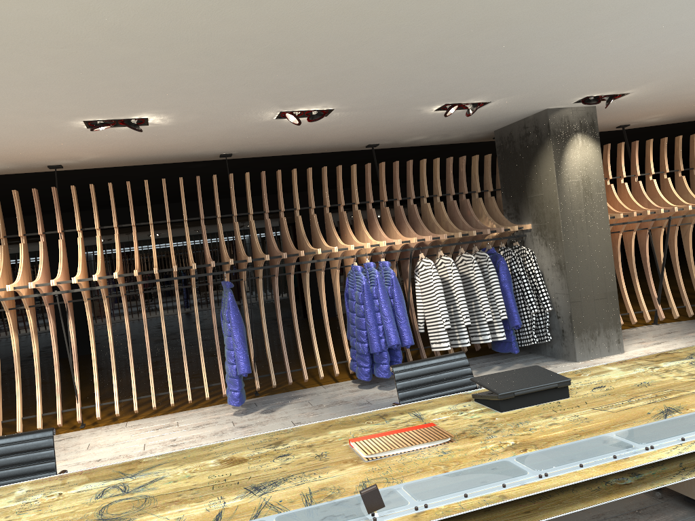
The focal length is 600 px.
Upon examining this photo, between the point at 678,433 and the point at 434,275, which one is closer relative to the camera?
the point at 678,433

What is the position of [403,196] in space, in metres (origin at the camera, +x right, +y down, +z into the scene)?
(1.34, -1.28, 14.36)

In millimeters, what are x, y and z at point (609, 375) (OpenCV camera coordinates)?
(1297, 622, 2983)

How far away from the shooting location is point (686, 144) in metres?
13.1

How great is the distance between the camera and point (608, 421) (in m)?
2.31

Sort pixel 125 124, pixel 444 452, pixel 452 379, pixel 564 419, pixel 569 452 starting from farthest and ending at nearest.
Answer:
pixel 125 124
pixel 452 379
pixel 564 419
pixel 444 452
pixel 569 452

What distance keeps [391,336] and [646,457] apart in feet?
13.9

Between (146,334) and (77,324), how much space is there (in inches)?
261

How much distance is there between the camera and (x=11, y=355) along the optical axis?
1220 centimetres

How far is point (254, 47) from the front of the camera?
358 centimetres

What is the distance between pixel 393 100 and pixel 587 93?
6.98 ft

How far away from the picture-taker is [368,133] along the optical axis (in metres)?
6.75

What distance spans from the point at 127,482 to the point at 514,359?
5.53 m

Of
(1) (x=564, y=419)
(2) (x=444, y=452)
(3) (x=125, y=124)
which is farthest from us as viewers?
(3) (x=125, y=124)

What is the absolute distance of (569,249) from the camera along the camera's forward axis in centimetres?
656

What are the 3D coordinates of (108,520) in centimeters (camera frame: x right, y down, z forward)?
(-77, 87, 193)

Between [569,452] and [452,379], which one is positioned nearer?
[569,452]

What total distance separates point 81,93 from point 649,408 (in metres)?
3.84

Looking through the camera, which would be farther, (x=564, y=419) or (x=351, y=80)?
(x=351, y=80)

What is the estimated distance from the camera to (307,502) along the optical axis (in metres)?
1.90

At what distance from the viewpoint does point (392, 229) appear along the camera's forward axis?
23.6 ft

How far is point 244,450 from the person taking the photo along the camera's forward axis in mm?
2478

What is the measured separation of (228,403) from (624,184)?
5.92 metres
